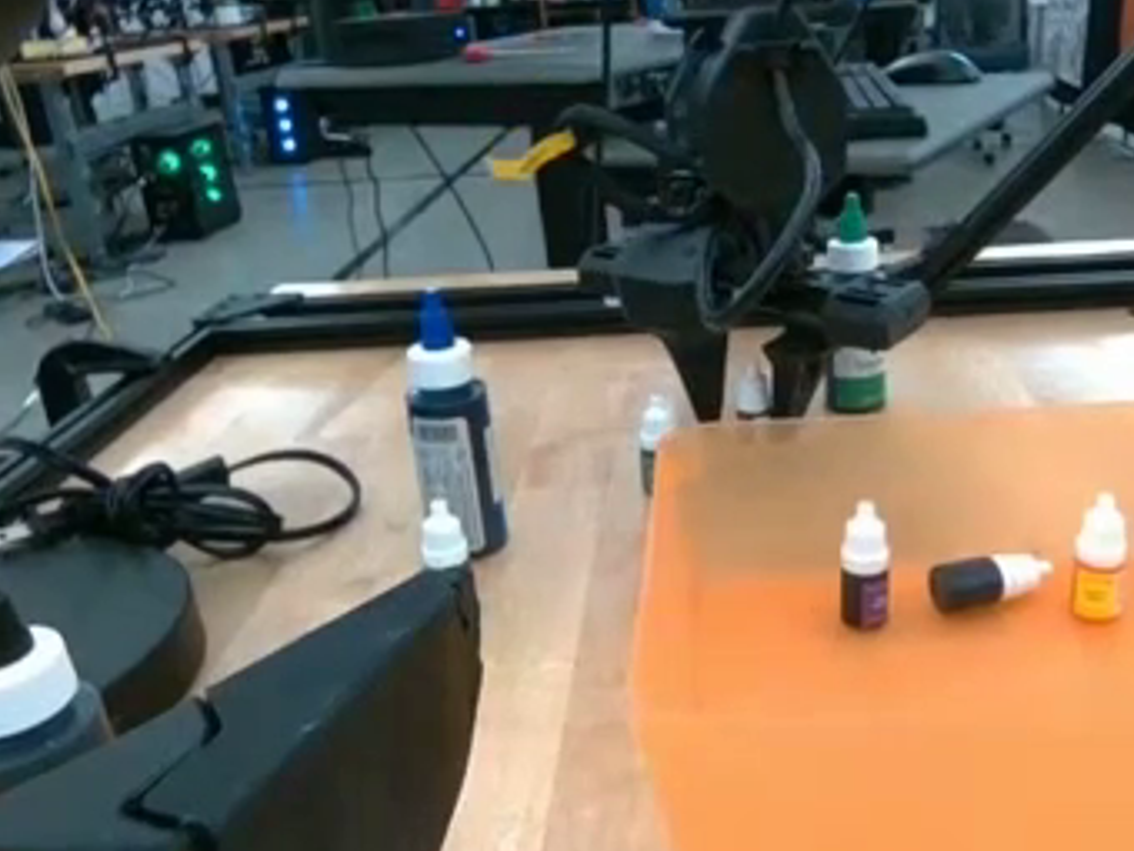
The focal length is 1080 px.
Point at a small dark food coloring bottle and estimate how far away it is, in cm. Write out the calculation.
Position in the image: (865, 555)
Edge pixels: (865, 502), (865, 629)
Size in pixels = 629 - 502 = 127 px
Actual size ≈ 4.8 cm
Depth = focal length × actual size / size in pixels = 1080 × 4.8 / 127 = 40.8 cm
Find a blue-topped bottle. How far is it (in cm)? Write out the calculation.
Position in the image: (451, 408)
Edge pixels: (431, 291), (467, 542)
Size in pixels = √((467 - 431)² + (542 - 291)²) = 254 px
Actual size ≈ 11.0 cm
Depth = focal length × actual size / size in pixels = 1080 × 11.0 / 254 = 46.8 cm
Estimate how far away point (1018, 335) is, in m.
0.694
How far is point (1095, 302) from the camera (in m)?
0.731
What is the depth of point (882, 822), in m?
0.283
